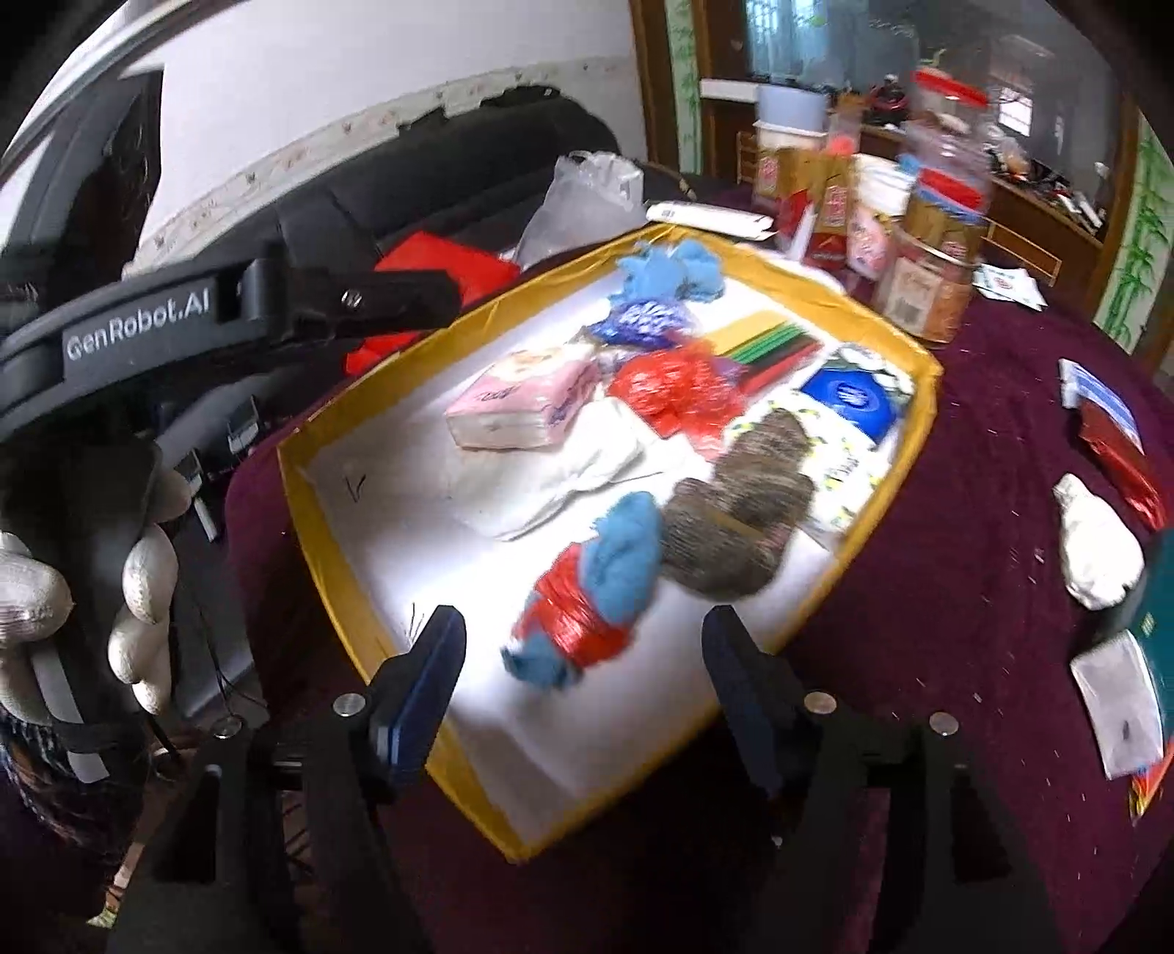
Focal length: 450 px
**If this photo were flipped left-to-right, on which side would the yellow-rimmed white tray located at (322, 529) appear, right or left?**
Right.

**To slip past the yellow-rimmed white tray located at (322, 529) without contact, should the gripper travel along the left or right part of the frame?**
Right.

